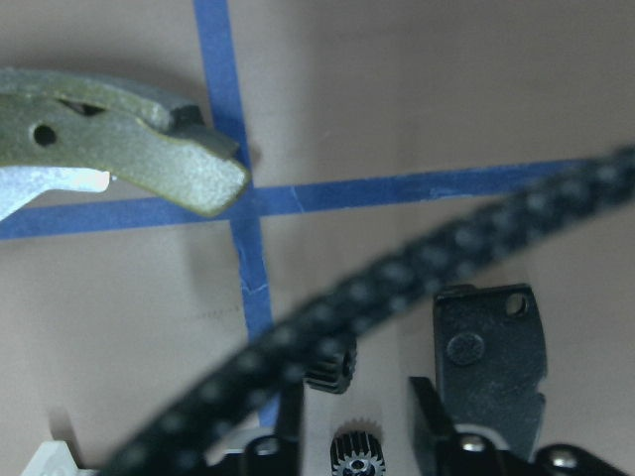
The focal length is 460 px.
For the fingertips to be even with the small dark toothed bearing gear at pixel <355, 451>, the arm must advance 2.1cm.
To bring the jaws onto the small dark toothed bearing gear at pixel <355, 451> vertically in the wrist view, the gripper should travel 3.0cm down.
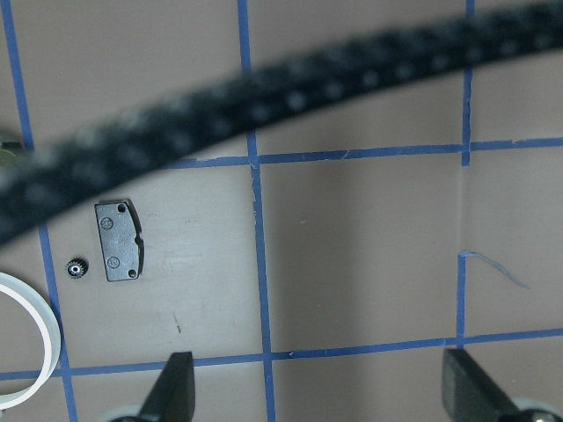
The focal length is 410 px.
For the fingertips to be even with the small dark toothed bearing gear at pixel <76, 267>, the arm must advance 29.4cm.
